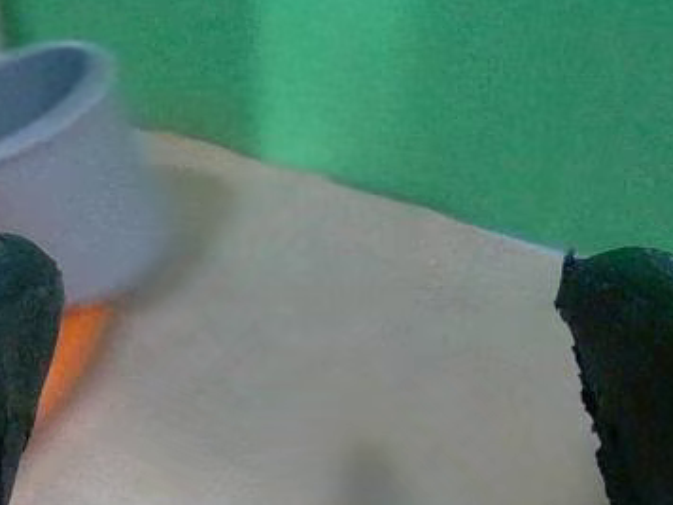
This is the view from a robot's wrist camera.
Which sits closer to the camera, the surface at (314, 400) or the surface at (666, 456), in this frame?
surface at (666, 456)
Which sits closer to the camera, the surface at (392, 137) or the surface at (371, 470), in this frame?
surface at (371, 470)
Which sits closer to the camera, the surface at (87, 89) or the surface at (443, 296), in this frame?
surface at (87, 89)
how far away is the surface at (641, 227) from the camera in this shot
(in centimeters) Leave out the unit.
34.2
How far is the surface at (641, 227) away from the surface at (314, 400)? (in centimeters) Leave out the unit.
16.2
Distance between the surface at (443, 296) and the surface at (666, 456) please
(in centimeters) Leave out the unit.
25.4
